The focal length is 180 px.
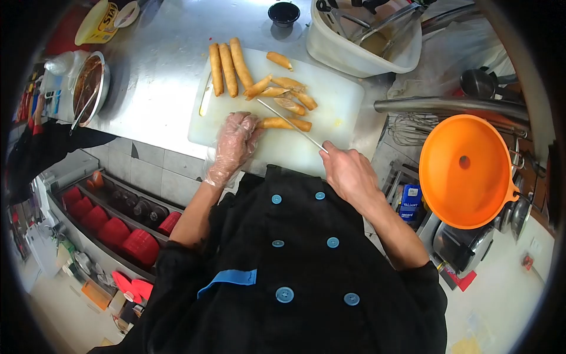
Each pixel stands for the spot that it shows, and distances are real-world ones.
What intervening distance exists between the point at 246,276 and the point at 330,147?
0.238 meters

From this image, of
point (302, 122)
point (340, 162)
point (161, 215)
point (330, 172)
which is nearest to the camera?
point (340, 162)

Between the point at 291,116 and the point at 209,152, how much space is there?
20.1 cm

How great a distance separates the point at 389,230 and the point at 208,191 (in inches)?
14.21

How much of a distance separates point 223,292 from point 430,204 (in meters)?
0.294

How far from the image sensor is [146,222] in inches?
45.44

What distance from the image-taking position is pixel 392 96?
1.225 ft

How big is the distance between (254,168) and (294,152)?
0.342ft

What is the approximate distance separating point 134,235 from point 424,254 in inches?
58.35

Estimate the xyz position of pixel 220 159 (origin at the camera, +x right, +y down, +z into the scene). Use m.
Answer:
(-0.133, -0.055, 0.362)

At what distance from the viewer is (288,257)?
23.0 cm

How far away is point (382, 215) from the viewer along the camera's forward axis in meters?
0.276

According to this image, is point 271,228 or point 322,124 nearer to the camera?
point 271,228

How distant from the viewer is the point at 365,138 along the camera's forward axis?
0.431 meters

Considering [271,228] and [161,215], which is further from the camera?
[161,215]

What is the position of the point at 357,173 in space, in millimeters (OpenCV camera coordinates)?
(119, -20, 276)

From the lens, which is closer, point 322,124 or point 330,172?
point 330,172

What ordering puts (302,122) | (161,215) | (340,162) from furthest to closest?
1. (161,215)
2. (302,122)
3. (340,162)

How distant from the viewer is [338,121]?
40.1 centimetres

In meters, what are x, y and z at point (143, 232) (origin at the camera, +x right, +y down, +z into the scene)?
(-0.985, 0.328, 0.959)

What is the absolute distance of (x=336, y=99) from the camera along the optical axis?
1.249 feet

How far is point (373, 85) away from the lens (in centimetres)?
37.2

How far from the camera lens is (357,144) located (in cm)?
43.3
